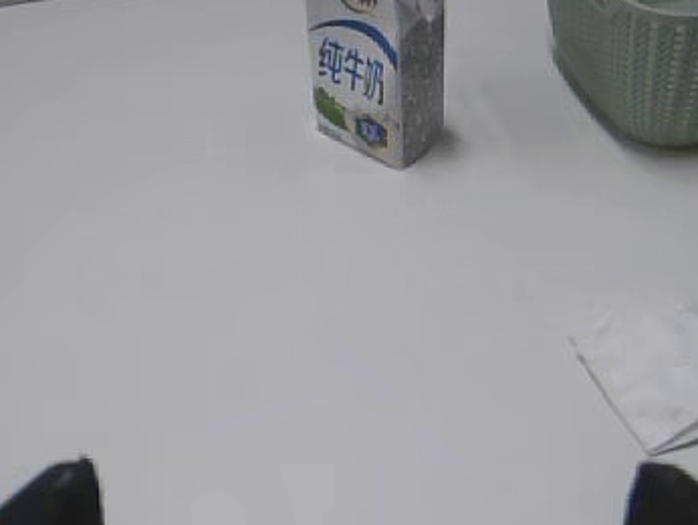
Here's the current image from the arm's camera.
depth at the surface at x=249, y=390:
445 millimeters.
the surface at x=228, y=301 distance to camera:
485 millimeters.
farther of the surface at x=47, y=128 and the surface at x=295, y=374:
The surface at x=47, y=128.
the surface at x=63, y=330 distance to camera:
481 millimeters.
